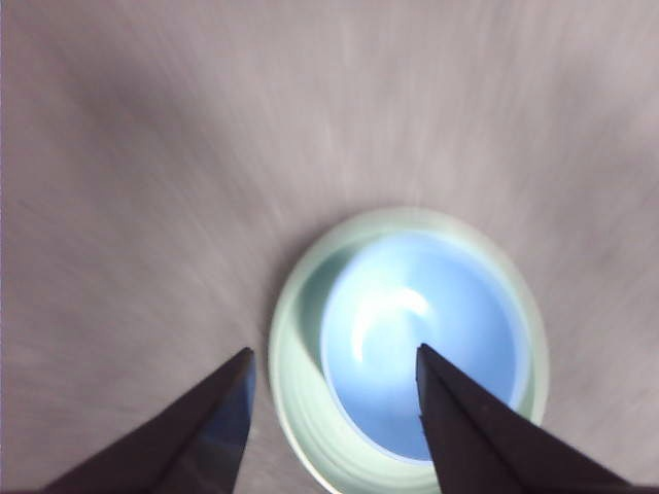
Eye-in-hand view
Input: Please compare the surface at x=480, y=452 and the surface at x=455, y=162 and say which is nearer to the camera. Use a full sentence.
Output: Between the surface at x=480, y=452 and the surface at x=455, y=162, the one closer to the camera is the surface at x=480, y=452.
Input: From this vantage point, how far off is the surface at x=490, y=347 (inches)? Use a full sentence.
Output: From where the picture was taken, the surface at x=490, y=347 is about 12.4 inches away.
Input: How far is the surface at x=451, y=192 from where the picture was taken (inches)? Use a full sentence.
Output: The surface at x=451, y=192 lies at roughly 15.1 inches from the camera.
